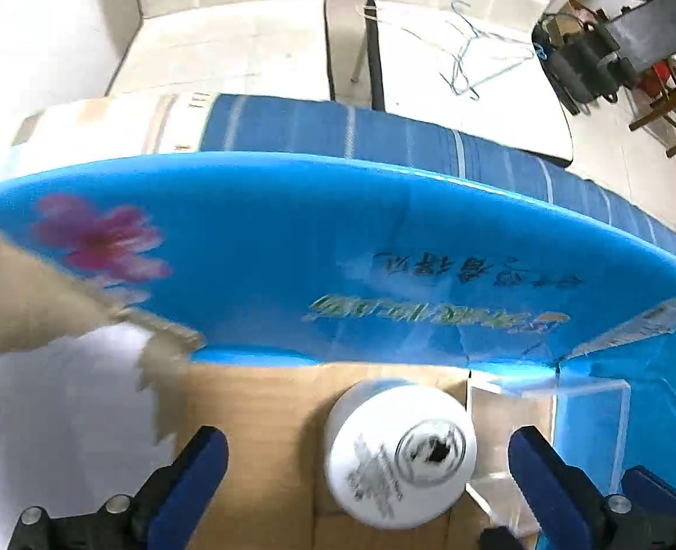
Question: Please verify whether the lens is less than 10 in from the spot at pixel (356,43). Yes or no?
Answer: no

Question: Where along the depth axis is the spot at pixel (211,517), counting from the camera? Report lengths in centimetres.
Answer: about 17 cm

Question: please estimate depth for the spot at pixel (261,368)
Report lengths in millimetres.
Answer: about 195 mm

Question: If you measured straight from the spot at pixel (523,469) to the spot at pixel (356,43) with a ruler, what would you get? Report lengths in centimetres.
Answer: about 81 cm

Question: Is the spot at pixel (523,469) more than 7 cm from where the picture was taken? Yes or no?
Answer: yes

